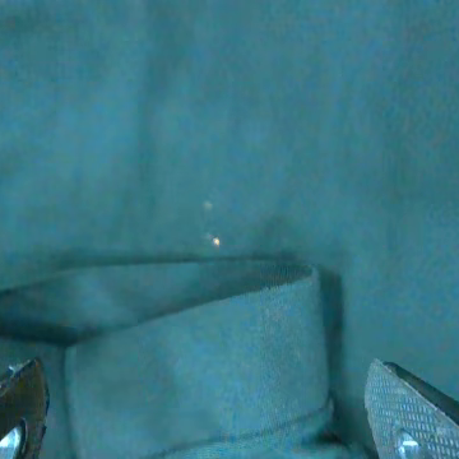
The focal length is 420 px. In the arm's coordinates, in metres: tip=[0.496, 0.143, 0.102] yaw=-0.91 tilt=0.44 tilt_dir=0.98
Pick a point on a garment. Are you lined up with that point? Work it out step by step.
Garment: at (376, 140)
Spot straight below the gripper: (246, 303)
Offset right in the image ~ 0.059 m
Offset up in the image ~ 0.074 m
Image right, in the arm's axes = (cos(yaw), sin(yaw)) = (cos(-0.91), sin(-0.91)) = (0.614, -0.790)
Image up, in the arm's axes = (-sin(yaw), cos(yaw)) = (0.790, 0.614)
Move = offset right * image right + offset up * image up = 0.059 * (0.614, -0.790) + 0.074 * (0.790, 0.614) = (0.095, -0.001) m
Target = tip + move = (0.496, 0.143) + (0.095, -0.001) = (0.591, 0.142) m
Length of the move = sqrt(0.095**2 + (-0.001)**2) = 0.095 m
Lined up (within 0.02 m)? 0.095 >= 0.02, so no
